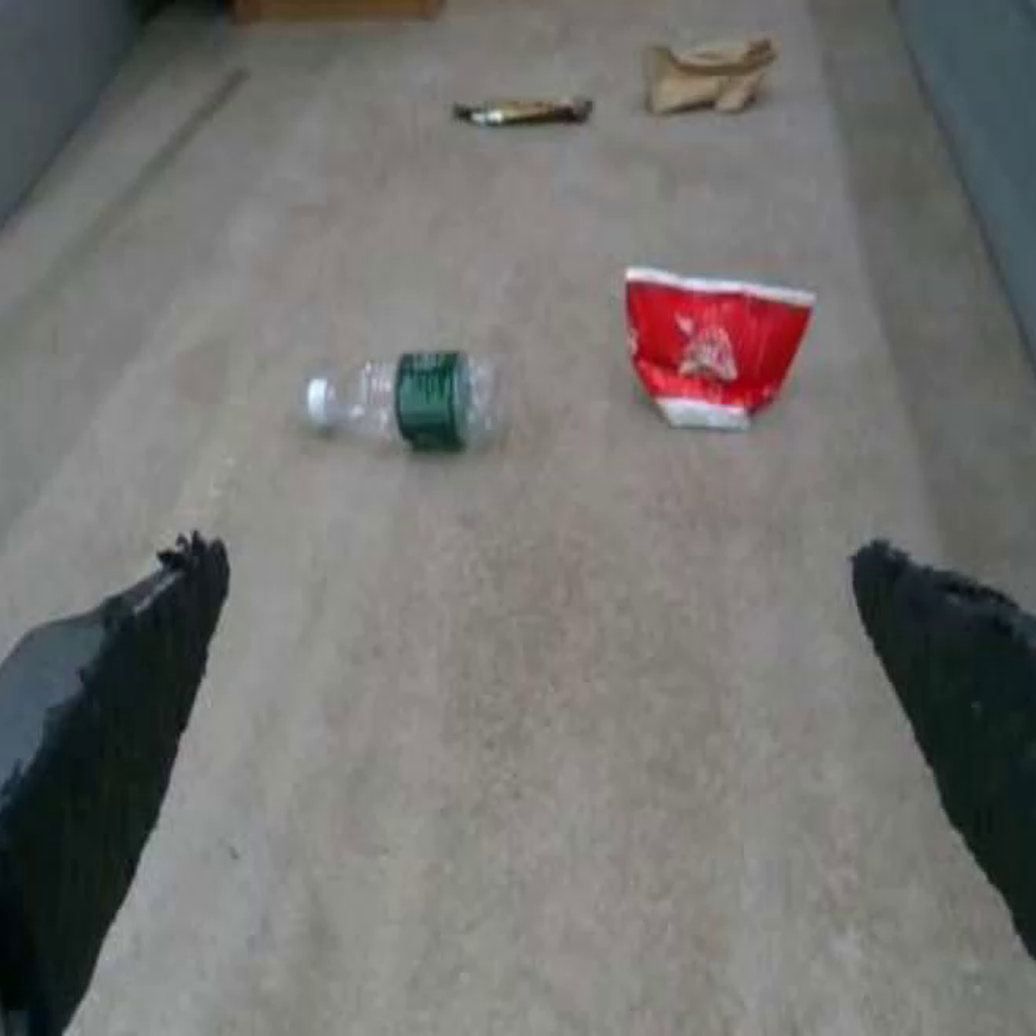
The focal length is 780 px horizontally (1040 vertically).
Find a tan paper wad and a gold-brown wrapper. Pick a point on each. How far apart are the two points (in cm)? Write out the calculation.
Tan paper wad: pixel (706, 73), depth ≈ 108.8 cm
Gold-brown wrapper: pixel (525, 111), depth ≈ 111.5 cm
Offset in the image plane ≈ 25.7 cm
Depth offset = 111.5 - 108.8 = 2.7 cm
Distance = √(offset in the image plane² + depth offset²) = √(25.7² + 2.7²) = 25.8 cm
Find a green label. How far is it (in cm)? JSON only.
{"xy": [411, 400], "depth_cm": 66.1}
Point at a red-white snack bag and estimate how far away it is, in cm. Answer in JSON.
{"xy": [714, 346], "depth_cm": 67.0}
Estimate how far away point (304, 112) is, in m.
1.204
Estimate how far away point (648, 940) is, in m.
0.435
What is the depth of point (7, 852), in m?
0.066
